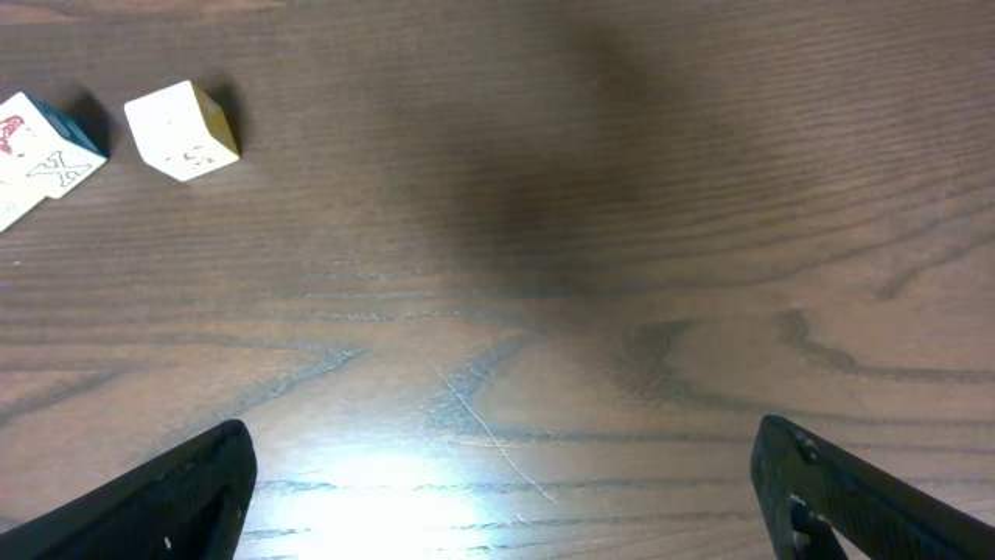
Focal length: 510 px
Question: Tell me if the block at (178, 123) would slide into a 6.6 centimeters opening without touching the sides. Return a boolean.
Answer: True

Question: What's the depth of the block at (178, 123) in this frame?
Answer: 8.6 inches, roughly.

